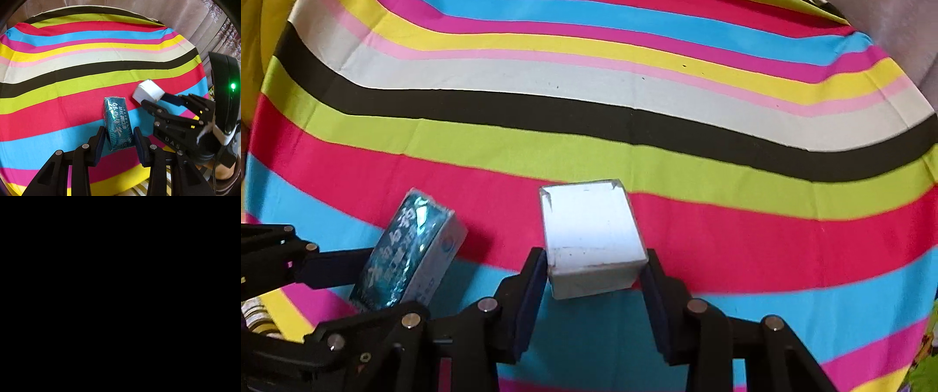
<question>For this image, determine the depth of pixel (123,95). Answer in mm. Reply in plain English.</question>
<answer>207 mm from the camera.</answer>
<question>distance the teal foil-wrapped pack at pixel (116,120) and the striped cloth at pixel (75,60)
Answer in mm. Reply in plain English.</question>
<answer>My estimate is 218 mm.</answer>
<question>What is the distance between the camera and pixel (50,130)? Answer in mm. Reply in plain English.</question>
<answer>I'd estimate 132 mm.</answer>
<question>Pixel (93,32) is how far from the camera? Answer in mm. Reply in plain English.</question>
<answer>Around 314 mm.</answer>
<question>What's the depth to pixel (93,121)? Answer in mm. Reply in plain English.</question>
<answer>About 164 mm from the camera.</answer>
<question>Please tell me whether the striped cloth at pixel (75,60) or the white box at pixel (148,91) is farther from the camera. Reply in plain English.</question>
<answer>The striped cloth sits farther back.</answer>
